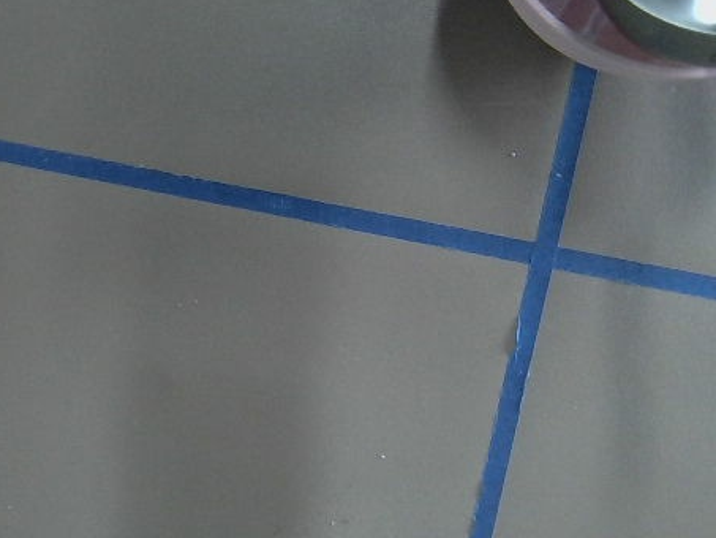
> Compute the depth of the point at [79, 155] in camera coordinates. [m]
0.34 m.
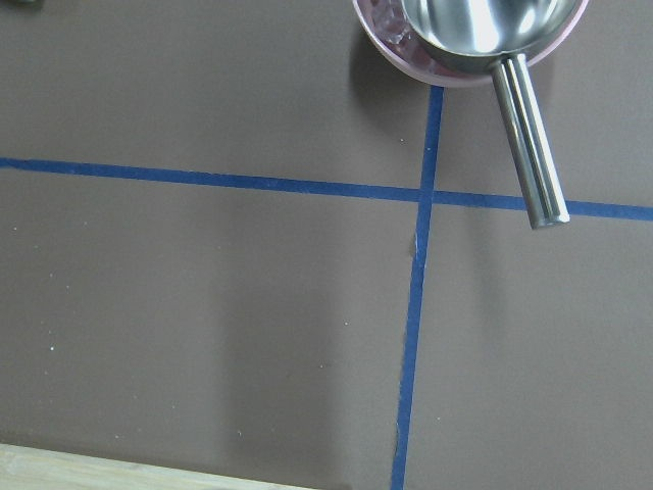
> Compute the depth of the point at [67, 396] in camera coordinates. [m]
0.39 m.
